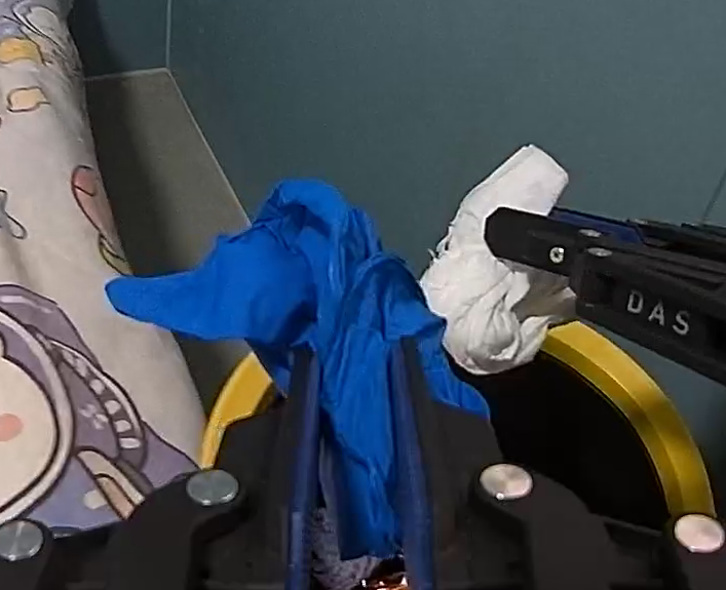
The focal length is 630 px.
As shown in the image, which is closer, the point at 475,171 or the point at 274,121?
the point at 475,171

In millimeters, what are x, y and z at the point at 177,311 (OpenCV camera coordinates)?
(-41, 4, 136)

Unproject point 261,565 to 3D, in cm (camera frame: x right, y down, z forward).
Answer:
(-1.2, 3.4, 7.2)

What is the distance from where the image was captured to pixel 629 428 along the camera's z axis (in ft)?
1.177

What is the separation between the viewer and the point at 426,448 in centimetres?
9.2

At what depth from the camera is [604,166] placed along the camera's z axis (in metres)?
0.449

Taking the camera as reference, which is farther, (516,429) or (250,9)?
(250,9)

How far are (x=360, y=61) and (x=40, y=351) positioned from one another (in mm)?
535

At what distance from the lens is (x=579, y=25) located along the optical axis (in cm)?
42.8

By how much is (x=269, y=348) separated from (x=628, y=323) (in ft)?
0.312

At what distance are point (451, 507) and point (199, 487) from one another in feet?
0.109

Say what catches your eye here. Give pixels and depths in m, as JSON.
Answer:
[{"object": "yellow-rimmed trash bin", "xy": [618, 385], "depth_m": 0.364}, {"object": "crumpled blue plastic wrapper", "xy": [320, 292], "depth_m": 0.137}]

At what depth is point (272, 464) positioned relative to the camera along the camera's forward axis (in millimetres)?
89

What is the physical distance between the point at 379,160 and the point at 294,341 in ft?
2.113

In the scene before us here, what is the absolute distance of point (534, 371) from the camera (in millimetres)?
397

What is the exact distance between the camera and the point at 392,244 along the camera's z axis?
0.771 m

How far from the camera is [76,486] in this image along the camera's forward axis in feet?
0.948

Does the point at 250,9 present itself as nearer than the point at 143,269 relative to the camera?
Yes
